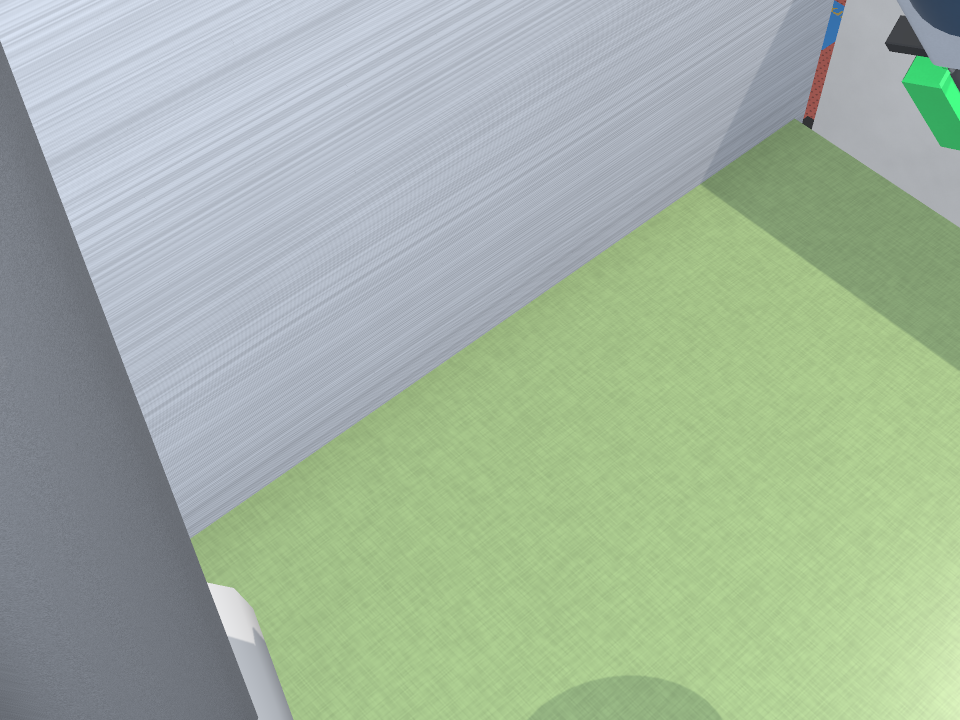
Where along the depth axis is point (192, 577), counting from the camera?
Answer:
15.6 inches.
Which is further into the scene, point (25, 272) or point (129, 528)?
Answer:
Point (129, 528).
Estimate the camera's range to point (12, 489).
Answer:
11.6 inches.
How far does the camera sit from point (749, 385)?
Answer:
32.5 inches.
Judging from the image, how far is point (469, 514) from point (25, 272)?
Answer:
20.5 inches.
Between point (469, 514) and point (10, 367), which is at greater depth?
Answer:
Point (469, 514).
